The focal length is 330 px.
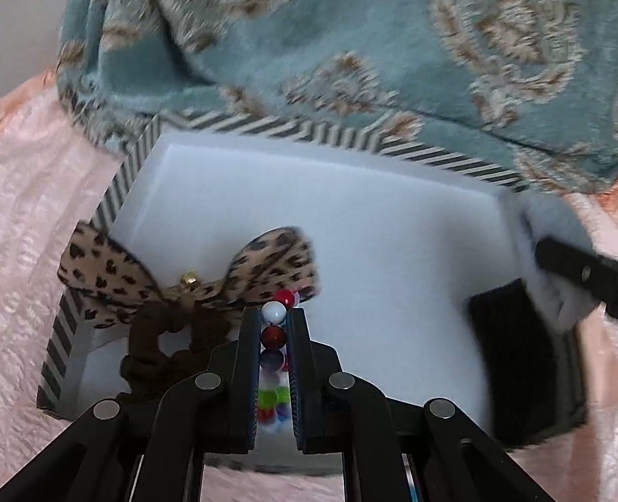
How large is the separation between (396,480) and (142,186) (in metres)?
0.23

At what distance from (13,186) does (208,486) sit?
0.29 metres

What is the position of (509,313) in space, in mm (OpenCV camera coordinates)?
(134, 41, 186)

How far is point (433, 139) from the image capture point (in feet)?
0.96

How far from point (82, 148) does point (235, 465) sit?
11.43 inches

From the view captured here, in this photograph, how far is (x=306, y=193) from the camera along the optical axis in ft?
0.80

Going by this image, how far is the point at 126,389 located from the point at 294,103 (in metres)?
0.26

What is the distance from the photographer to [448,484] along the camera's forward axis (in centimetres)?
4.6

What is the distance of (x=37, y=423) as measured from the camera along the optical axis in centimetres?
11.6

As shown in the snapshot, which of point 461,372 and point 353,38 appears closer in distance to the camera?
point 461,372

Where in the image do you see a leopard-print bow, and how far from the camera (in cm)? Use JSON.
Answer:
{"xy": [271, 269], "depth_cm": 16.6}

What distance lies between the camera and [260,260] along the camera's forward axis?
16.1 cm

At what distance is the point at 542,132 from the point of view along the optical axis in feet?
1.01

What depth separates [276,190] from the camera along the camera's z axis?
0.794 ft

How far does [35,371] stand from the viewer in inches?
4.97

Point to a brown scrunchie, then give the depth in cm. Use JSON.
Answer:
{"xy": [163, 346], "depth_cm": 15.0}

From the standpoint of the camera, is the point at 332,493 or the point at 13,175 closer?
the point at 332,493

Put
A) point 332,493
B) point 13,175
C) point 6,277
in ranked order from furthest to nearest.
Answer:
point 13,175 > point 6,277 > point 332,493

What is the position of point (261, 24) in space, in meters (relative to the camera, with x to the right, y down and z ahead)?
(-0.038, -0.213, 0.253)
